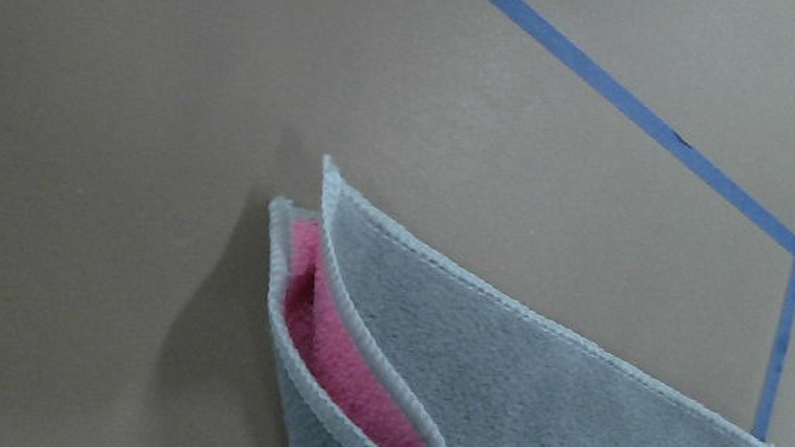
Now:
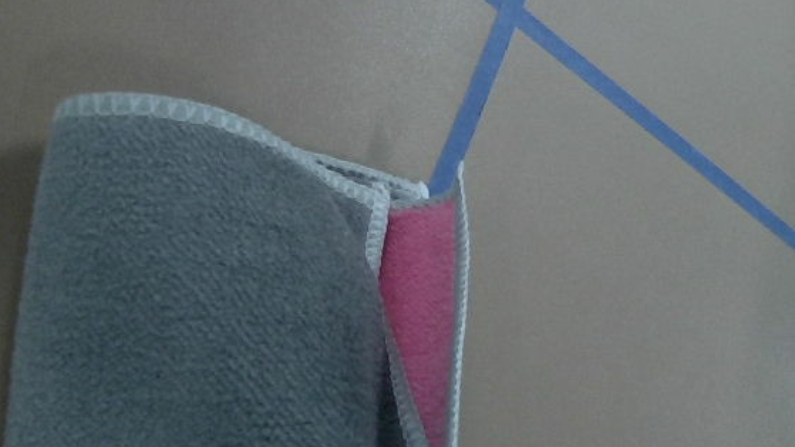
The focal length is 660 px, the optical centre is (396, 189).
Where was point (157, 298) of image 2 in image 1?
out of view
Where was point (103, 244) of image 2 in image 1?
out of view
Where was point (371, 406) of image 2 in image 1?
out of view
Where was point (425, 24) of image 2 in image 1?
[749, 283]
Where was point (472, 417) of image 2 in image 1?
out of view
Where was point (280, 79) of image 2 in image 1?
[663, 357]
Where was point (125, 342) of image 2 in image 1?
out of view
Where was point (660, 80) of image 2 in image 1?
out of view
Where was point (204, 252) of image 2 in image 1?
out of view
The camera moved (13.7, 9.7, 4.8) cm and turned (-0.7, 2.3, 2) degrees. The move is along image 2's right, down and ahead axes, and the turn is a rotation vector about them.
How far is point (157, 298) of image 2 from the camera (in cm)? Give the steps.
Same point in image 1: out of view, so can't triangulate
Depth by eye ~ 15.9 cm
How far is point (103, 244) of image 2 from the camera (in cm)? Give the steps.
Same point in image 1: out of view, so can't triangulate
Depth by eye ~ 16.1 cm
